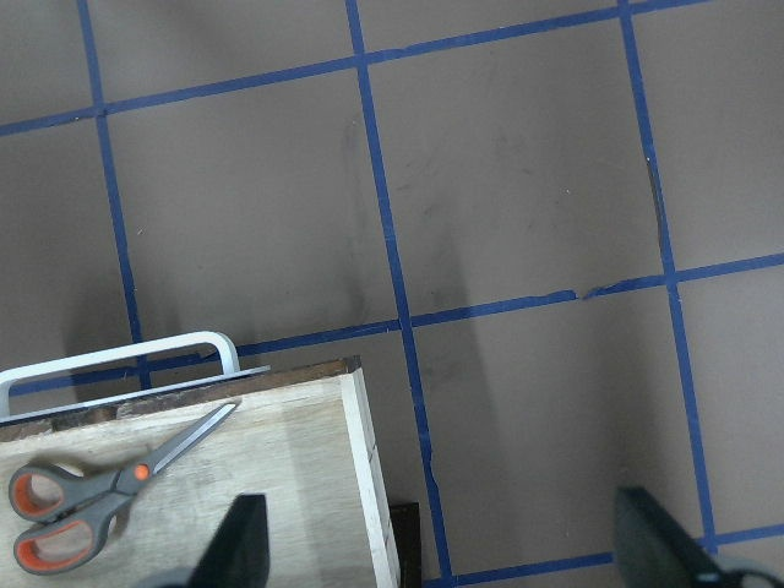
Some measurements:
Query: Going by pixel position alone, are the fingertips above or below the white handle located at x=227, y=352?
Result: The fingertips appear below the white handle located at x=227, y=352 in the picture.
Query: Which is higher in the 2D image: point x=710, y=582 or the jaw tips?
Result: The jaw tips are higher in the 2D image.
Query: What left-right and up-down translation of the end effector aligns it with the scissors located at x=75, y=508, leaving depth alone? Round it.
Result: The offset is 0.22 meters to the left and 0.10 meters down.
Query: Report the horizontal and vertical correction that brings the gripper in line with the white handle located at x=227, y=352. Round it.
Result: 0.12 meters to the left and 0.00 meters up should do it.
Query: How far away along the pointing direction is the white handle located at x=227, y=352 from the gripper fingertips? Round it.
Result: 0.21 meters or so.
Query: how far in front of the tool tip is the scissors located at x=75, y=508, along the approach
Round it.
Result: The scissors located at x=75, y=508 is 0.19 meters ahead.
